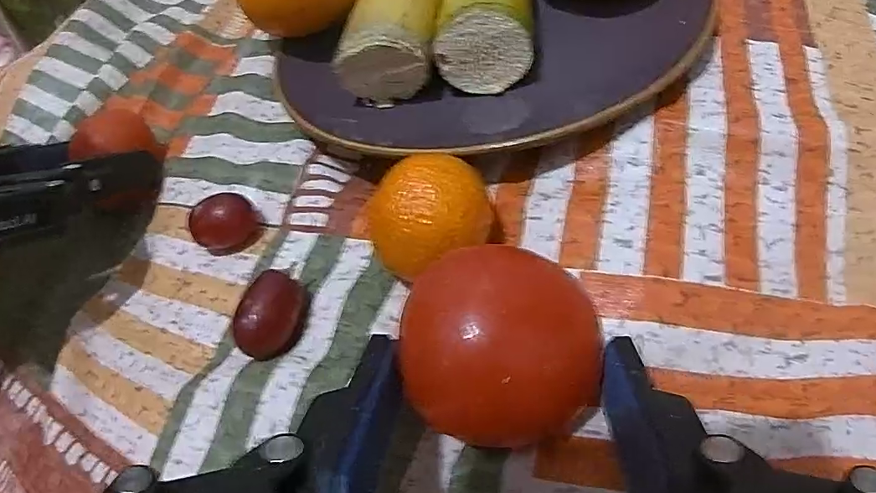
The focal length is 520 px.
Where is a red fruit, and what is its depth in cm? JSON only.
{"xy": [500, 334], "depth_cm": 9.8}
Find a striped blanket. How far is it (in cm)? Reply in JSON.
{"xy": [868, 152], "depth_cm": 13.5}
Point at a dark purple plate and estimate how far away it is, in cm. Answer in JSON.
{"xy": [602, 54], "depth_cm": 18.1}
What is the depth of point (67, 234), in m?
0.197
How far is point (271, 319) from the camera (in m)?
0.135
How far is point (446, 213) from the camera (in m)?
0.132
